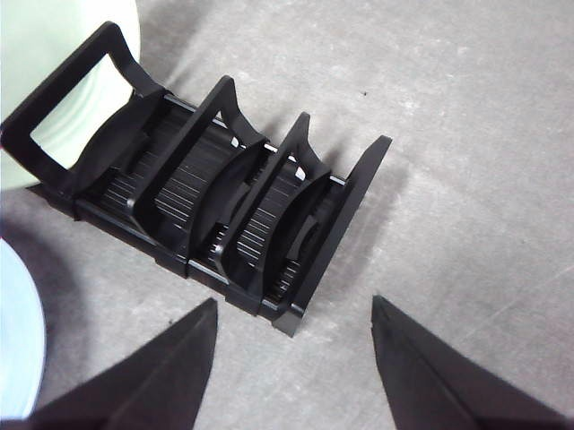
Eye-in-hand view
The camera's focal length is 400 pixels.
How far from the camera would you say the surface at (131,98) is, in inches? A rough figure will do.
Answer: 12 inches
How far does the surface at (543,202) lie from the point of view of this shot, in inches? A rough figure will do.
Answer: 13 inches
Depth reading at the green plate seen at (53,53), in inches? A rough figure will do.
Answer: 13 inches
Depth reading at the surface at (422,333), in inches? A rough figure will do.
Answer: 4 inches
For this image, is the camera closer to the surface at (93,219) or not, when compared with the surface at (338,30)? True or false?
Answer: true
In three-dimensional space, how far apart are the green plate seen at (53,53) and the surface at (455,262), in inches? A rough figure will do.
Answer: 14 inches
